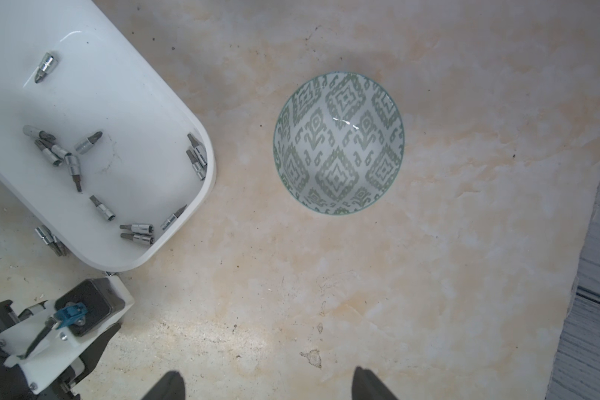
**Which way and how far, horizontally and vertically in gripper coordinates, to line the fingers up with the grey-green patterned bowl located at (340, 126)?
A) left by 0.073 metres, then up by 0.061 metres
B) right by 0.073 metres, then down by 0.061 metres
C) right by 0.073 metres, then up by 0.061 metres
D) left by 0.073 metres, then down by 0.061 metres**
C

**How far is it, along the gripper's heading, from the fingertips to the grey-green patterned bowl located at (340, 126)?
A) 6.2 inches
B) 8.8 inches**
B

